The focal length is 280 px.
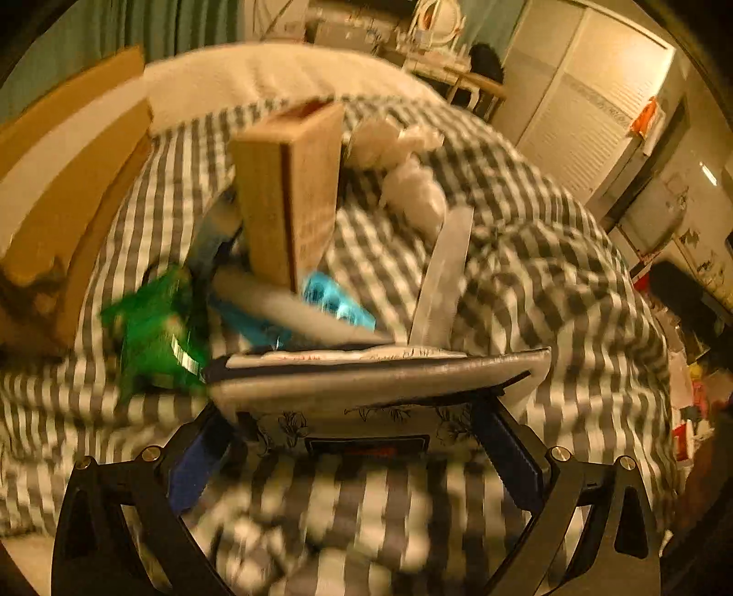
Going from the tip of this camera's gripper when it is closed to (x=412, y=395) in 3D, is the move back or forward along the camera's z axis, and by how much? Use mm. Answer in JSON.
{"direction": "back", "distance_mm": 47}

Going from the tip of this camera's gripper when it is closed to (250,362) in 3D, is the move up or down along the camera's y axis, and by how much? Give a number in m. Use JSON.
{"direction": "up", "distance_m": 0.019}

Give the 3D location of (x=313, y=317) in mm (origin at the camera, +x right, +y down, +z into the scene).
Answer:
(-23, 2, 153)

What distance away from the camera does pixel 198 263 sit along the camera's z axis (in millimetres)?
145

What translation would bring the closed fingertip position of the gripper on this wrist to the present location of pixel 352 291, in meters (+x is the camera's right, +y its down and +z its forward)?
(-0.002, -0.050, 0.058)

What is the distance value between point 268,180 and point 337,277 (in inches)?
3.76

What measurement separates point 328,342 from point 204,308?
0.08 m

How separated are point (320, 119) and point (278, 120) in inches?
0.75

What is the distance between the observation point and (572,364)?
0.12 m

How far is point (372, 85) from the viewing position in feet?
1.21

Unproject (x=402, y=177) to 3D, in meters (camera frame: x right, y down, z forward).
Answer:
(0.039, -0.114, 0.214)

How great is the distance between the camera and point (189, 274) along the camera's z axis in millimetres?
151

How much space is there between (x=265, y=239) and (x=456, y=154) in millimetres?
214

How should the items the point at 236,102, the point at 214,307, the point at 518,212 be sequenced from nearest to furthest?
the point at 214,307 → the point at 518,212 → the point at 236,102

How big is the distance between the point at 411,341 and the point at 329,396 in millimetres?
104

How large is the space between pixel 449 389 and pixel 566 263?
155mm

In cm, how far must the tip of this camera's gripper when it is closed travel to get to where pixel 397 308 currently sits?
7.3

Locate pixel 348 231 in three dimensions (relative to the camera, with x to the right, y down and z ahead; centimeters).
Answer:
(-0.6, -6.5, 21.8)

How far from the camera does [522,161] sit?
0.22m

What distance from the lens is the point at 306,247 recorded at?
0.507ft

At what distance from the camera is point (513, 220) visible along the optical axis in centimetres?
21.0

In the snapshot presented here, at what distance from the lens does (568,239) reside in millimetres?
176

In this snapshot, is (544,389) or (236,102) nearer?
(544,389)

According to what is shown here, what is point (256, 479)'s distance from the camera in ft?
0.37

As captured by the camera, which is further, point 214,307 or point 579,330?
point 214,307

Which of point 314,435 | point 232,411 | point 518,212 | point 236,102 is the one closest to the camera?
point 232,411
